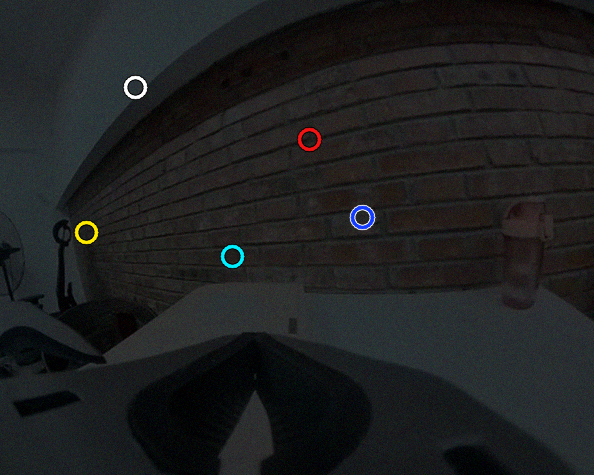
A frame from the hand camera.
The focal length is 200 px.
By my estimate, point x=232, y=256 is 0.55 m from the camera.
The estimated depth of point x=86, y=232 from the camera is 1.02 m.
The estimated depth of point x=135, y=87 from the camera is 0.42 m.
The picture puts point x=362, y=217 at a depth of 0.43 m.
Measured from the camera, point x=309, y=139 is 0.44 m away.
